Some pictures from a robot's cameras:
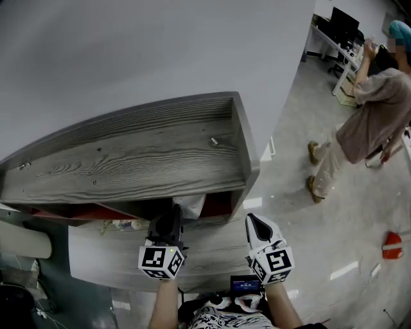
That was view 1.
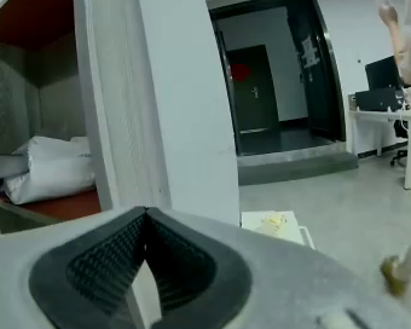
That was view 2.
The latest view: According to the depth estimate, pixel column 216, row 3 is 2.150m from the camera.
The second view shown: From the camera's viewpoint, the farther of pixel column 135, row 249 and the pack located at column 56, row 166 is the pack located at column 56, row 166.
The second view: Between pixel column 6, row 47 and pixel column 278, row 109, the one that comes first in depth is pixel column 6, row 47.
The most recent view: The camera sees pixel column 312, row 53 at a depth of 2.636m.
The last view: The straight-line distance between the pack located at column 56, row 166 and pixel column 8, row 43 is 0.252m.
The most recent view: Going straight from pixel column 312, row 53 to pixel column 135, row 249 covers 3.624m.
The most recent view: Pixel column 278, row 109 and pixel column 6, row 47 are 3.770m apart.
